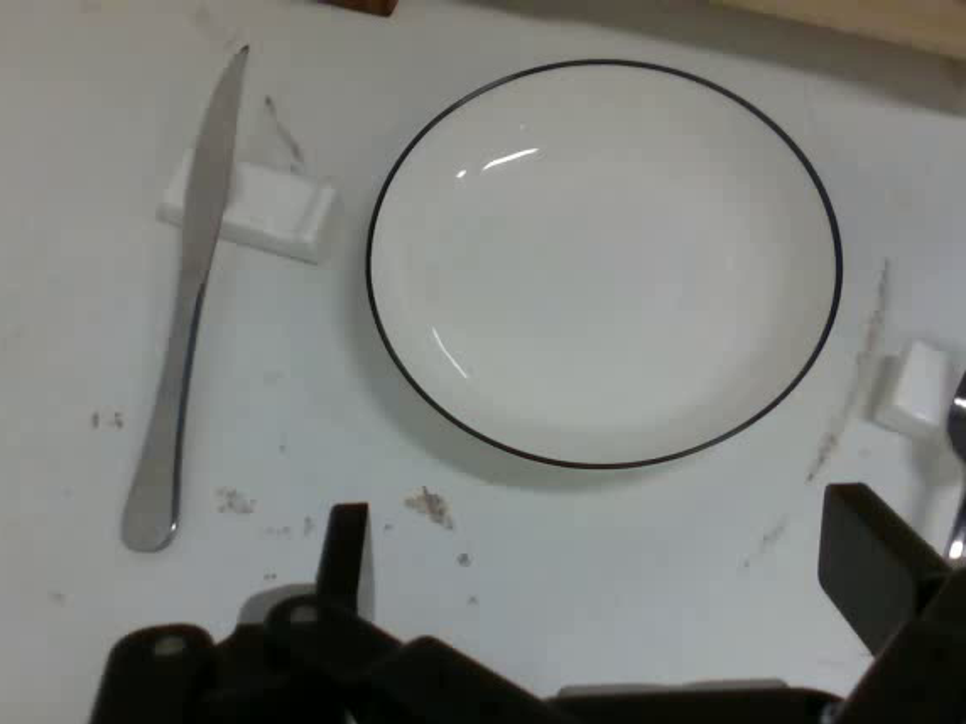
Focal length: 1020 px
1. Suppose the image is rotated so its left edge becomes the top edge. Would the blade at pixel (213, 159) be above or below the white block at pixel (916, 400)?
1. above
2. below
1
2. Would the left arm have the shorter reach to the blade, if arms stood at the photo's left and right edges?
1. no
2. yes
2
